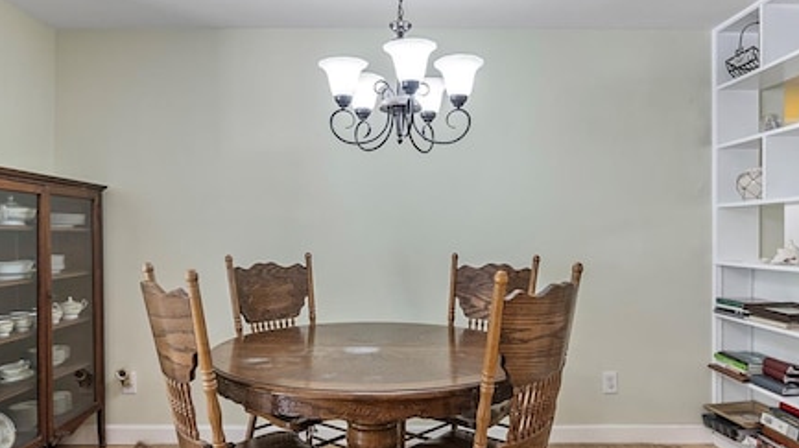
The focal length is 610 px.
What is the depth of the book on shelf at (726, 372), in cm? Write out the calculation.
Opposite edges: (707, 364), (749, 381)
Actual span ≈ 24.0 cm
Apparent span = sqrt((749 - 707)^2 + (381 - 364)^2) = 45 px
Distance from the camera = focal length * actual span / apparent span = 610 * 24.0 / 45 = 325.3 cm
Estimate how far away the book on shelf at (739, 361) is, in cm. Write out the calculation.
Opposite edges: (713, 355), (762, 366)
Actual span ≈ 26.8 cm
Apparent span = sqrt((762 - 713)^2 + (366 - 355)^2) = 50 px
Distance from the camera = focal length * actual span / apparent span = 610 * 26.8 / 50 = 327.0 cm
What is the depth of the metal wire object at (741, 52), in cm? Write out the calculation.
Opposite edges: (746, 23), (747, 73)
Actual span ≈ 27.0 cm
Apparent span = sqrt((747 - 746)^2 + (73 - 23)^2) = 50 px
Distance from the camera = focal length * actual span / apparent span = 610 * 27.0 / 50 = 329.4 cm
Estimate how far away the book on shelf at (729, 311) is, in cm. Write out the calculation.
Opposite edges: (713, 308), (749, 314)
Actual span ≈ 19.4 cm
Apparent span = sqrt((749 - 713)^2 + (314 - 308)^2) = 36 px
Distance from the camera = focal length * actual span / apparent span = 610 * 19.4 / 36 = 328.7 cm
